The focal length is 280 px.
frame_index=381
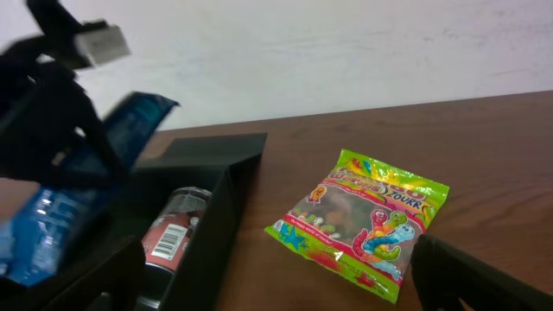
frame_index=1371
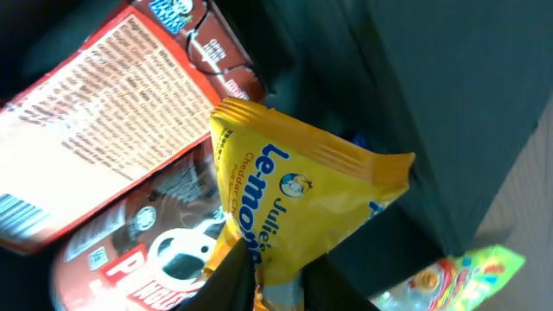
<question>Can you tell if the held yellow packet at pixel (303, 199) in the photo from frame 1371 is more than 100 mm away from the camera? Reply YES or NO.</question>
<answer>NO.</answer>
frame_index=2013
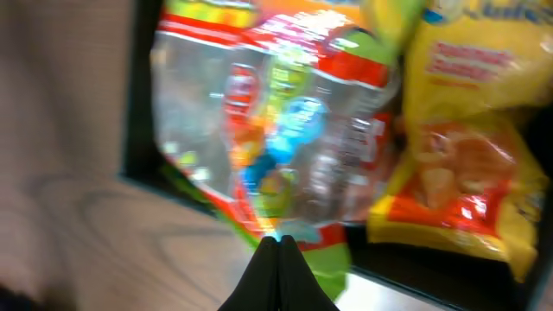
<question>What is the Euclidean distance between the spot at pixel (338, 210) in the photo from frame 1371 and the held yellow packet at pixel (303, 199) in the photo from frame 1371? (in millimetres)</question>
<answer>9</answer>
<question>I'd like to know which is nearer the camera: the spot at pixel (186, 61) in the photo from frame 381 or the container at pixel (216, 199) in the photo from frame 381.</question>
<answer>container at pixel (216, 199) in the photo from frame 381</answer>
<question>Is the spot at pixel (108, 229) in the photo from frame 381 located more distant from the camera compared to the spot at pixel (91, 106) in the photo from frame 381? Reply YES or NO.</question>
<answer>YES.</answer>
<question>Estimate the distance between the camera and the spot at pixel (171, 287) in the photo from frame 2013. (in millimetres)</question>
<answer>265</answer>
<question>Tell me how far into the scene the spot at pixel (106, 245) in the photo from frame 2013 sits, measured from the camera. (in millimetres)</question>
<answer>297</answer>
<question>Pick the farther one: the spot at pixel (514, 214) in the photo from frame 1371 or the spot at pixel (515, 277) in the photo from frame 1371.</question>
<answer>spot at pixel (515, 277) in the photo from frame 1371</answer>
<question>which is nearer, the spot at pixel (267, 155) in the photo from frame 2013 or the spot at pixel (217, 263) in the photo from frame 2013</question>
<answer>spot at pixel (267, 155) in the photo from frame 2013</answer>
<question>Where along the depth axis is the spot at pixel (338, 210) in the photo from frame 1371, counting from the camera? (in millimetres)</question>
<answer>71</answer>
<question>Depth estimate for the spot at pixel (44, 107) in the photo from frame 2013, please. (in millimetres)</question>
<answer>313</answer>
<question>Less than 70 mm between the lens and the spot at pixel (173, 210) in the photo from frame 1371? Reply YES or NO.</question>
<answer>NO.</answer>
